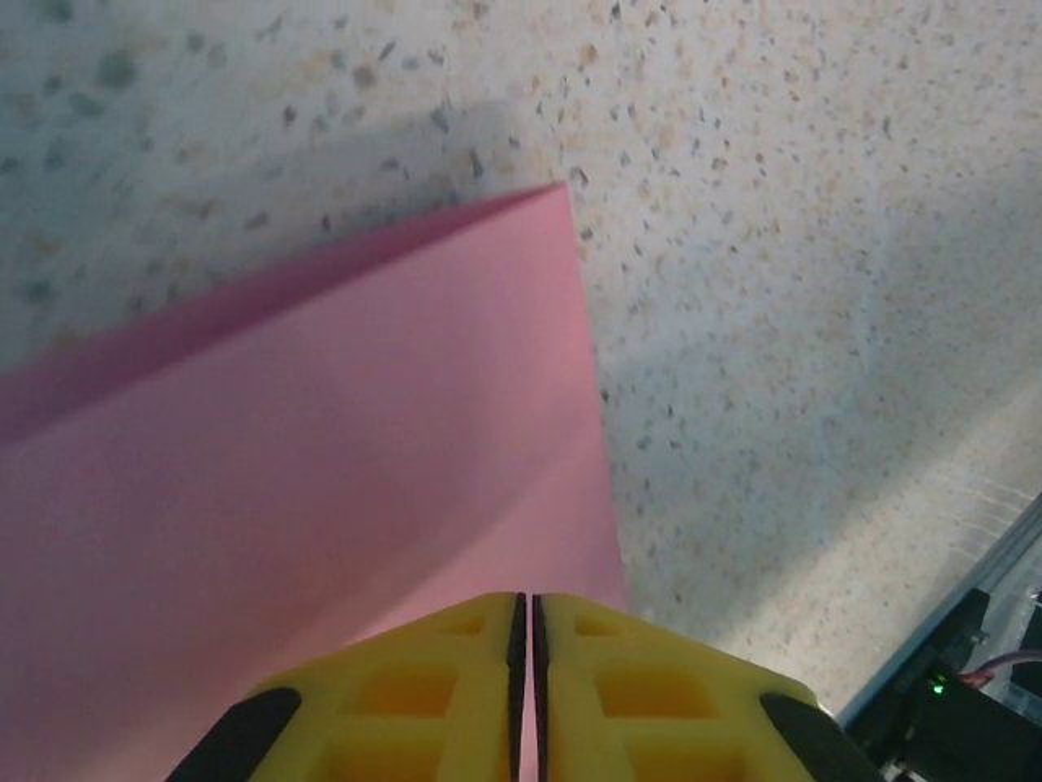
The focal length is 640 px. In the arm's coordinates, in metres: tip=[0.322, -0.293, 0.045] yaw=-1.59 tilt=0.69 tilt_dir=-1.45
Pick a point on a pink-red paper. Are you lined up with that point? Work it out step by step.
Pink-red paper: at (349, 443)
Spot straight below the gripper: (463, 564)
Offset right in the image: about -0.018 m
Offset up in the image: about 0.029 m
Image right, in the arm's axes = (cos(yaw), sin(yaw)) = (cos(-1.59), sin(-1.59)) = (-0.019, -1.000)
Image up, in the arm's axes = (-sin(yaw), cos(yaw)) = (1.000, -0.019)
Move = offset right * image right + offset up * image up = -0.018 * (-0.019, -1.000) + 0.029 * (1.000, -0.019) = (0.029, 0.017) m
New position = tip + move = (0.322, -0.293) + (0.029, 0.017) = (0.351, -0.276) m
Distance to move = sqrt(0.029^2 + 0.017^2) = 0.034 m
Lined up (within 0.02 m)? 0.034 >= 0.02, so no
